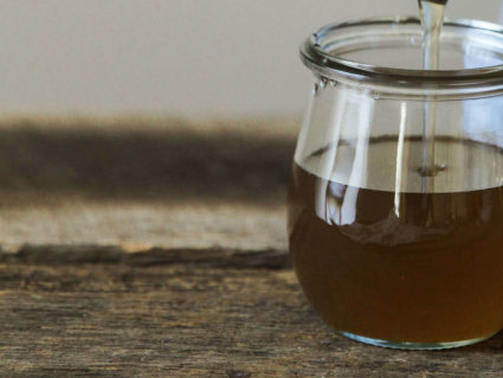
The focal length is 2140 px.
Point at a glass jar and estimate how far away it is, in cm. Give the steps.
Pixel: (417, 183)
Edges: (412, 345), (419, 25)
Apparent span = sqrt((419 - 412)**2 + (345 - 25)**2) = 320 px
True span ~ 7.8 cm
Distance from the camera = focal length * true span / apparent span = 2140 * 7.8 / 320 = 52.2 cm
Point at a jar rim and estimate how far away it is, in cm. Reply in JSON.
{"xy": [412, 78], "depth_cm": 51.7}
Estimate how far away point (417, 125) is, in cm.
52.0
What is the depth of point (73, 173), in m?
0.61
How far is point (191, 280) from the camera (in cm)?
55.6
